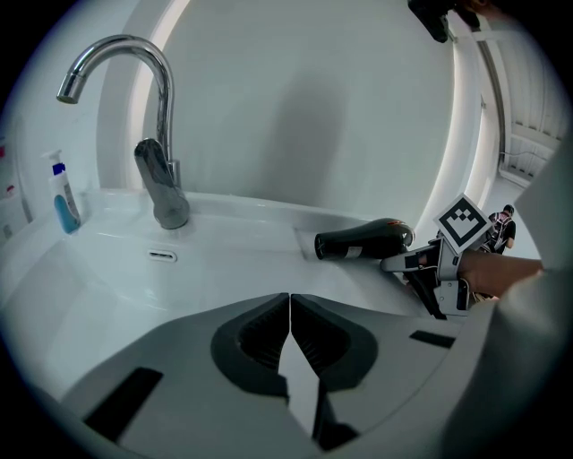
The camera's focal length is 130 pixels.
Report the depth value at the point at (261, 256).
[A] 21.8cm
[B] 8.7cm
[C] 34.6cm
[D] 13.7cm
[A] 21.8cm
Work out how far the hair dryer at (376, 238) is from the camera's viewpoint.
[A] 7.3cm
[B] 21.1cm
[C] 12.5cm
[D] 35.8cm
[B] 21.1cm
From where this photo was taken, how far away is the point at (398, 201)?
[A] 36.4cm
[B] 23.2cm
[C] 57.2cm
[C] 57.2cm
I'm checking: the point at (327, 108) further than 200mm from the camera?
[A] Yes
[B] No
[A] Yes
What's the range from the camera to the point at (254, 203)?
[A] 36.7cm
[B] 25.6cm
[B] 25.6cm
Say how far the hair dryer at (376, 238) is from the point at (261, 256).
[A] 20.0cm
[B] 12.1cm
[A] 20.0cm
